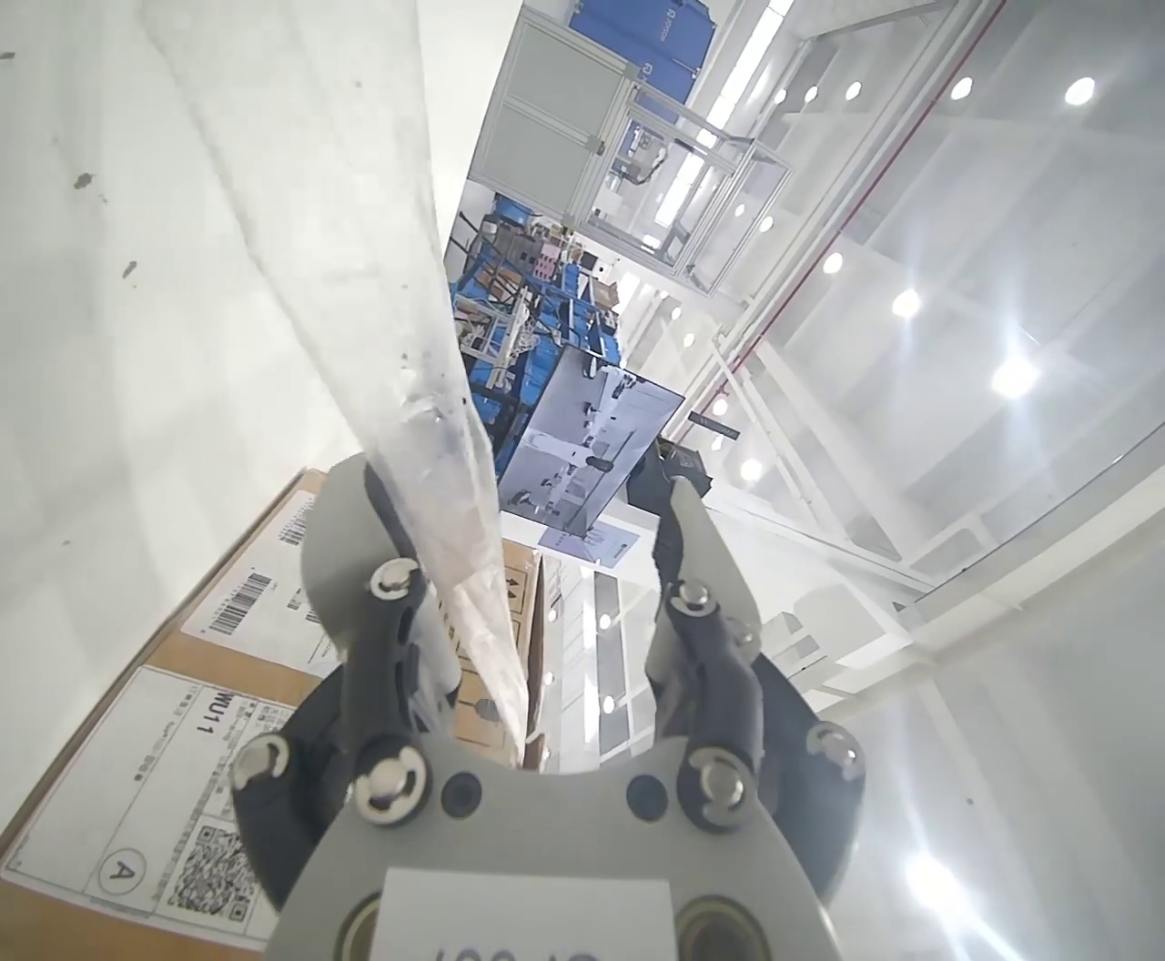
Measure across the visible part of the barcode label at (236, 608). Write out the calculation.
True span ≈ 3.0 cm
Edges: (219, 632), (262, 575)
Span in the image = sqrt((262 - 219)^2 + (632 - 575)^2) = 71 px
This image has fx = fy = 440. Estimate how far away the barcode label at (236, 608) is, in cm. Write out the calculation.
Distance from the camera = focal length * true span / span in the image = 440 * 3.0 / 71 = 18.6 cm
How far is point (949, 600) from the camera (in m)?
3.545
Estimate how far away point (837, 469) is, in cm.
461.4
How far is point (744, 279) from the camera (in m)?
5.448
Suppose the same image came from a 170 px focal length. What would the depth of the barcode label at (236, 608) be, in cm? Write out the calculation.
Distance from the camera = focal length * true span / span in the image = 170 * 3.0 / 71 = 7.2 cm
